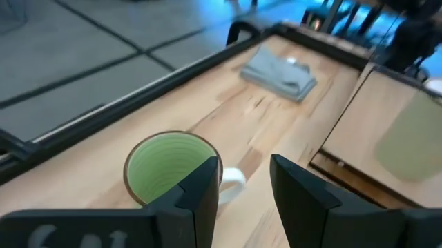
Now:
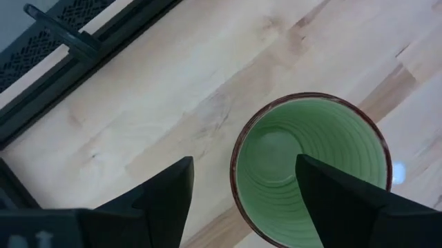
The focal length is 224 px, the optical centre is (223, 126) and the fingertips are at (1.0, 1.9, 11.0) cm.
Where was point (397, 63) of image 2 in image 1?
[249, 146]
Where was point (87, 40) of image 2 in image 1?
[33, 146]
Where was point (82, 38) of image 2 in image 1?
[29, 145]
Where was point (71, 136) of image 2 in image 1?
out of view
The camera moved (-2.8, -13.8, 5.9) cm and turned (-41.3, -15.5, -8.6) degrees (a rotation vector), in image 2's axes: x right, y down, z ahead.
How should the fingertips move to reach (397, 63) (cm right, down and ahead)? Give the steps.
Same point in image 1: (249, 146)
Lens distortion: small
With the camera's turn undone = (249, 146) rotated by (41.3, 15.5, 8.6) degrees = (342, -33)
Parallax in y = -33 - 63 = -96 px
Pixels from centre = -33 - 126 = -159 px
Depth = (focal length * move down - pixels from centre * move ahead) / parallax = (224 * (-13.8) - (-159) * 5.9) / (-96) = (-3091.2 - (-938.1)) / (-96) = -2153.1 / (-96) = 22.4 cm
Right of the camera ≈ 17.7 cm
Down from the camera ≈ -6.4 cm
Offset = (right, down, depth) - fingertips = (17.7, -6.4, 22.4) - (1.0, 1.9, 11.0) = (16.7, -8.3, 11.4) cm
Would closing now pinch that exact spot? no
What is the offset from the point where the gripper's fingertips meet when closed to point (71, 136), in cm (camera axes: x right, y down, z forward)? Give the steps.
Same point in image 1: out of view, so can't triangulate
Depth ≈ 22.8 cm
Right of the camera ≈ -15.6 cm
Down from the camera ≈ 1.1 cm
Offset = (right, down, depth) - fingertips = (-15.6, 1.1, 22.8) - (1.0, 1.9, 11.0) = (-16.6, -0.8, 11.8) cm
Would closing now pinch that exact spot? no
